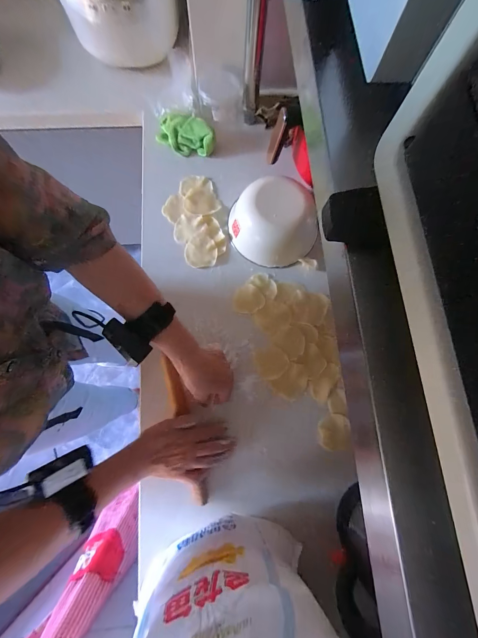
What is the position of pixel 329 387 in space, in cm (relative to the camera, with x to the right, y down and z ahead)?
(17.8, 13.3, 52.9)

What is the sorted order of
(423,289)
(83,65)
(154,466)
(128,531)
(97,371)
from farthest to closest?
(97,371), (83,65), (128,531), (154,466), (423,289)

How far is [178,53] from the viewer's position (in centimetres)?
64.9

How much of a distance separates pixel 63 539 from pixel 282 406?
1.206ft

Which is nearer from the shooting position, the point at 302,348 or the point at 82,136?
the point at 302,348

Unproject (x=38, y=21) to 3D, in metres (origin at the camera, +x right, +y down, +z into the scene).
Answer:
(-0.570, -0.846, 0.772)

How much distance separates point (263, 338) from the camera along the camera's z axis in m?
0.55

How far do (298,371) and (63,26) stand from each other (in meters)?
1.14

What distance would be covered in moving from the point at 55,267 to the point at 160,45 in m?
0.69

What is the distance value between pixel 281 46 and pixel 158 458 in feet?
2.53

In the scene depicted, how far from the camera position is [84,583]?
510mm

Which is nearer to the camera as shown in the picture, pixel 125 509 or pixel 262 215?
pixel 262 215

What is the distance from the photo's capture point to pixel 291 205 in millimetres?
520

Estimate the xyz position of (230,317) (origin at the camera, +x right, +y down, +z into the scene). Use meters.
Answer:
(-0.017, -0.004, 0.556)

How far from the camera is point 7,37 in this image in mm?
803

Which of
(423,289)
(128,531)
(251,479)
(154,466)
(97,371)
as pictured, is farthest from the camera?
(97,371)

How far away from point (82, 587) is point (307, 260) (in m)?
0.76

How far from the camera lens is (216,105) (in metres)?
0.56

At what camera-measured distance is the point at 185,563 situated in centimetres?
33.6

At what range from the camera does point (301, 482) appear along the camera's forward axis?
49.5 cm

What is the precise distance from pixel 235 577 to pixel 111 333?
1.054 feet

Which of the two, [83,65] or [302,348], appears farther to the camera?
[83,65]

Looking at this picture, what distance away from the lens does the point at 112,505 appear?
75.2 cm
